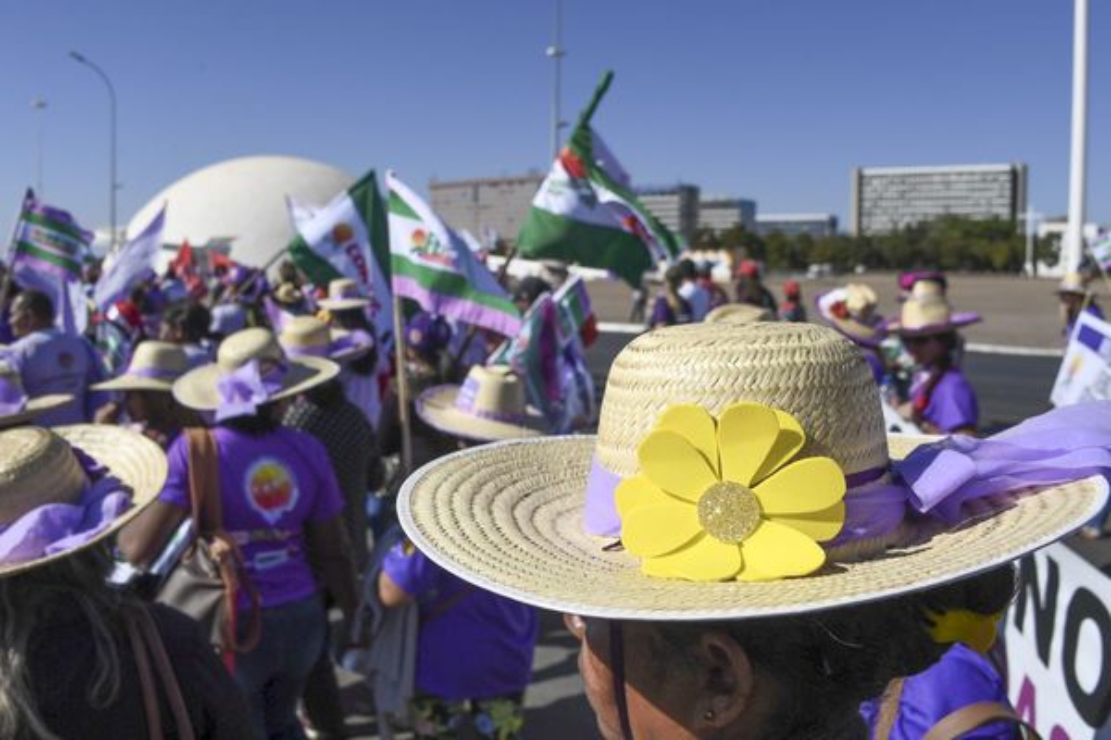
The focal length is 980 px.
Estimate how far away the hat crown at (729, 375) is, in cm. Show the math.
Edge pixels: (601, 402), (881, 400)
True size ≈ 35.9 cm
Size in the image = √((881 − 601)² + (402 − 400)²) = 280 px
Depth = focal length × true size ÷ size in the image = 980 × 35.9 ÷ 280 = 125.7 cm
